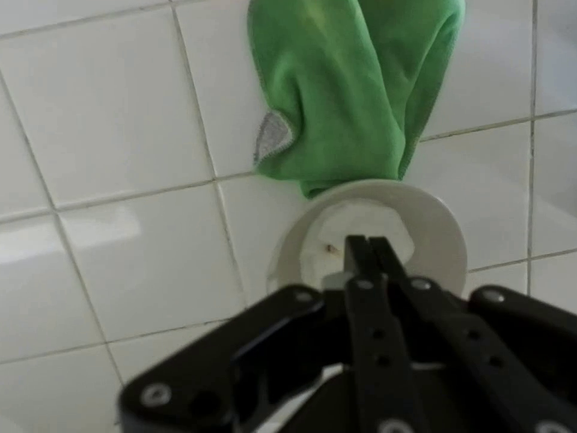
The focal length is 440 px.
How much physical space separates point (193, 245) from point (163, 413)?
0.800 feet

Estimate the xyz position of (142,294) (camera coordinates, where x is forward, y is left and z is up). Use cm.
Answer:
(33.2, 11.0, -5.9)

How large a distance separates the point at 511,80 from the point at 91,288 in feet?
1.08

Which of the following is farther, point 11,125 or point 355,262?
point 11,125

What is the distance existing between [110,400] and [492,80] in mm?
380

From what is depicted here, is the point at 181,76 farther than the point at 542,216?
No

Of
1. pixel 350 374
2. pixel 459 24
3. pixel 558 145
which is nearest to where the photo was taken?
pixel 350 374

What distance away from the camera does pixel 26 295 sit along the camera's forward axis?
1.069 ft

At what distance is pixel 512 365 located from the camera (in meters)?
0.09

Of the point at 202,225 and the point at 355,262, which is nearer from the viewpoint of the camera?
the point at 355,262

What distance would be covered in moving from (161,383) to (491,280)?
0.32 m

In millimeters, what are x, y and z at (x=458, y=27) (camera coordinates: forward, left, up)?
(269, -104, 115)

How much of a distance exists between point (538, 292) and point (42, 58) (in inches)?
15.52

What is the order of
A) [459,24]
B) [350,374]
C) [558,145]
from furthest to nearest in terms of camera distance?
[558,145], [459,24], [350,374]

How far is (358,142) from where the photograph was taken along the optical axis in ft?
0.90

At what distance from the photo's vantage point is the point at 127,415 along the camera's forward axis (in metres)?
0.08

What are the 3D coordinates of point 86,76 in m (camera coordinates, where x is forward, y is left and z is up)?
(0.275, 0.126, 0.087)

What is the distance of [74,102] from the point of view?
11.01 inches

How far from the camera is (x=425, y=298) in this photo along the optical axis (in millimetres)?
119

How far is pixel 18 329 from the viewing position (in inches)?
13.21

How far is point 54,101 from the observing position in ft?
0.92

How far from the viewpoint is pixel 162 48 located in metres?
0.27

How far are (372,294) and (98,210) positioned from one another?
24.4cm
